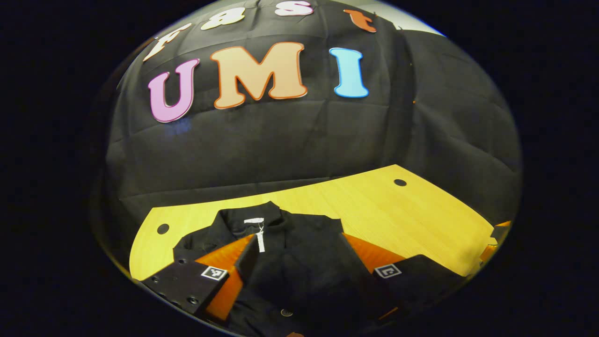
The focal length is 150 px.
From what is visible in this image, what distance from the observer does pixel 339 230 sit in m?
0.279

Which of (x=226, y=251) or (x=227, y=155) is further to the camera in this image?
(x=227, y=155)

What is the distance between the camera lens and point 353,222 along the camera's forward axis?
31.3 cm

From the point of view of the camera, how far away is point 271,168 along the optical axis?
21.77 inches

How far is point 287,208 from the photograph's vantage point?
38.3 centimetres

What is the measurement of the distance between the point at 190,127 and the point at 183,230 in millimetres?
399

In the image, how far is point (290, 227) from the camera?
0.292 metres

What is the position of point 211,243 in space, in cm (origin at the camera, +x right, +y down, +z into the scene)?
(-19.2, 18.2, 24.3)

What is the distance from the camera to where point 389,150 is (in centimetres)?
58.1

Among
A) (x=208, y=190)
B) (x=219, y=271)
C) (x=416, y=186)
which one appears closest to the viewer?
(x=219, y=271)

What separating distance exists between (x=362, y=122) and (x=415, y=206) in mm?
414

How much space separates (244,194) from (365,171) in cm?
55.6

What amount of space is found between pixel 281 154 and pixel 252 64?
1.282 ft

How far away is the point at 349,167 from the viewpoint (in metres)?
0.628

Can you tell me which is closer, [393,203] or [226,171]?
[393,203]

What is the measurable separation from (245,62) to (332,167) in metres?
0.569

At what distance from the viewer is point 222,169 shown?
510mm

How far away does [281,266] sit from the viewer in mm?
201

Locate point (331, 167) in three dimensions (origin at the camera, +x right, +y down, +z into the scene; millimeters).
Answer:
(130, -13, 601)

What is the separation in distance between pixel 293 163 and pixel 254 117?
0.785 feet

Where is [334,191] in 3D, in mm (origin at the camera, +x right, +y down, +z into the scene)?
(110, 76, 447)

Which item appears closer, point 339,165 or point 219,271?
point 219,271

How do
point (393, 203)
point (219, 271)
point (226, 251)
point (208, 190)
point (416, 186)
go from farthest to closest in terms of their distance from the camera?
point (208, 190), point (416, 186), point (393, 203), point (226, 251), point (219, 271)
